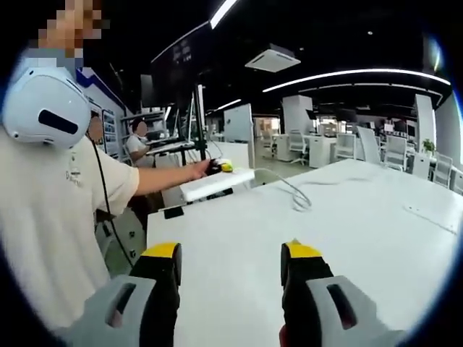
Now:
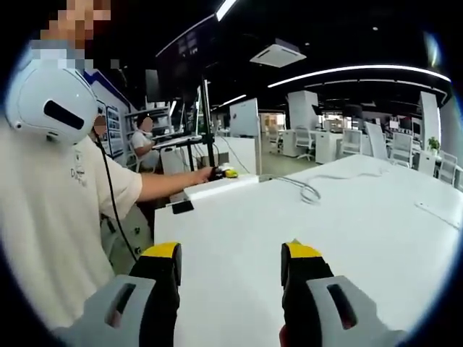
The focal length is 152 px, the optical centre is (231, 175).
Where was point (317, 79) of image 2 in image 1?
[312, 84]
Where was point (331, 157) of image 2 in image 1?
[325, 162]
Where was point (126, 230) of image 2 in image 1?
[120, 234]
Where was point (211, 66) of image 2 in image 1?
[204, 72]
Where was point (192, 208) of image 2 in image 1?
[183, 214]
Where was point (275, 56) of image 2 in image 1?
[270, 61]
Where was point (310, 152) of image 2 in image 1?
[304, 157]
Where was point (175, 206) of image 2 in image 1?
[167, 211]
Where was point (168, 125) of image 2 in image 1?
[163, 129]
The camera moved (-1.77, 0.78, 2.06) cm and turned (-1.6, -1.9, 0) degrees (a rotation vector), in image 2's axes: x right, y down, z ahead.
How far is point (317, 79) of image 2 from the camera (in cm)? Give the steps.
In image 1: (312, 84)
Lens distortion: too large to triangulate
Depth by eye ≈ 381.4 cm
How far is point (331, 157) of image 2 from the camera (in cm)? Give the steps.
In image 1: (325, 162)
Lens distortion: too large to triangulate
Depth by eye ≈ 303.8 cm
